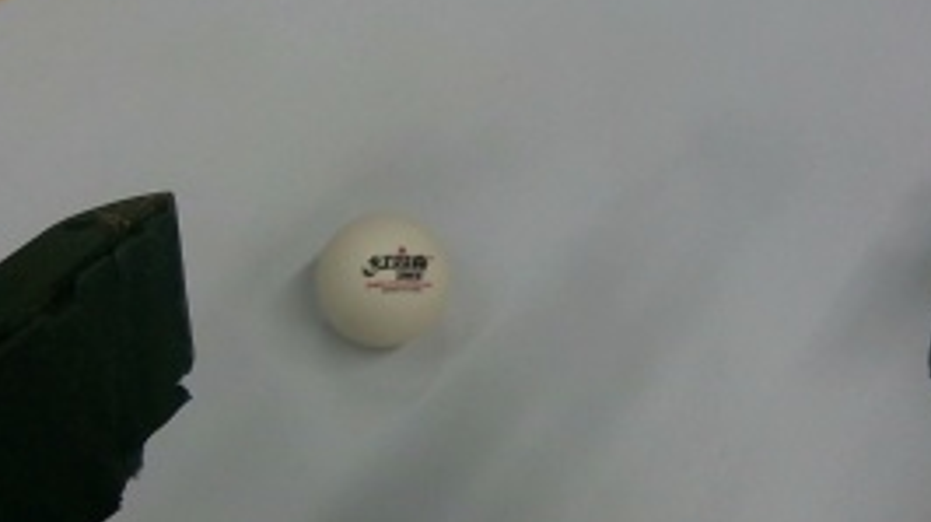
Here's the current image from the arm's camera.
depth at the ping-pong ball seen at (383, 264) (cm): 21.3
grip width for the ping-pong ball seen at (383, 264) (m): 0.037
